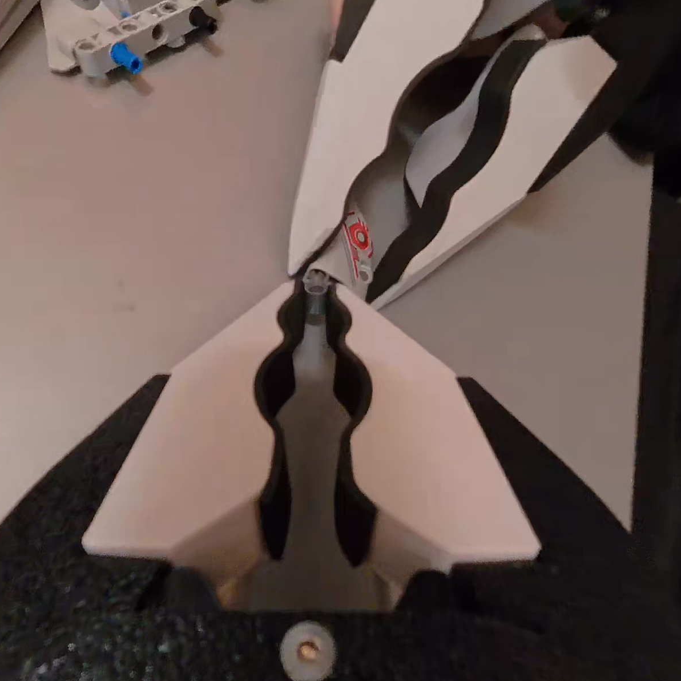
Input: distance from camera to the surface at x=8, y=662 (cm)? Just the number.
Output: 5.0
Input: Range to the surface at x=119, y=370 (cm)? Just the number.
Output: 13.1
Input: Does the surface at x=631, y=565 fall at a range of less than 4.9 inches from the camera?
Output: yes
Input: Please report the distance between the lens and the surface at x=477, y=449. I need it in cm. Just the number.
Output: 8.2
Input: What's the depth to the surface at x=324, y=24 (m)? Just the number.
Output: 0.190
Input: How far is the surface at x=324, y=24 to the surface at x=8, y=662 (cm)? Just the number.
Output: 22.1
